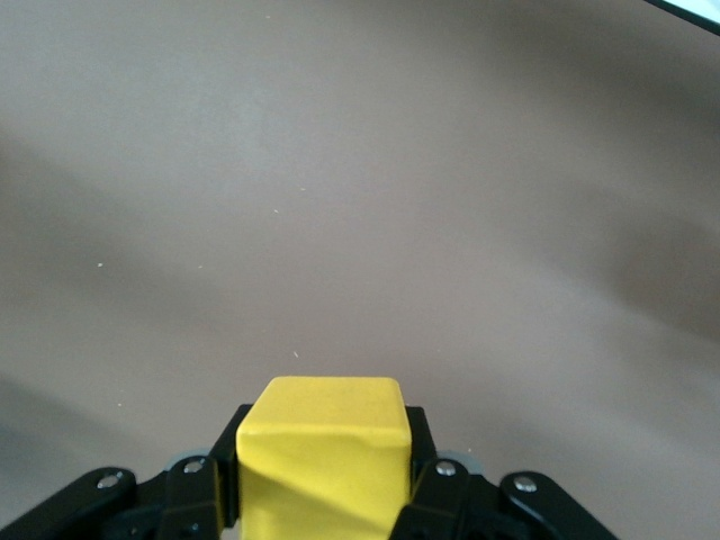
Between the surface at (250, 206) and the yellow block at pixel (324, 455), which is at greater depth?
surface at (250, 206)
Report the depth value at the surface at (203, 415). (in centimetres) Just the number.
44.7
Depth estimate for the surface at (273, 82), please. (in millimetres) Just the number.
423
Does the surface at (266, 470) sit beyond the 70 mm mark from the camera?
Yes.
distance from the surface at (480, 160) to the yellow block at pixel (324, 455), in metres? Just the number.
0.357
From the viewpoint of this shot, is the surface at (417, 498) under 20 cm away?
Yes.
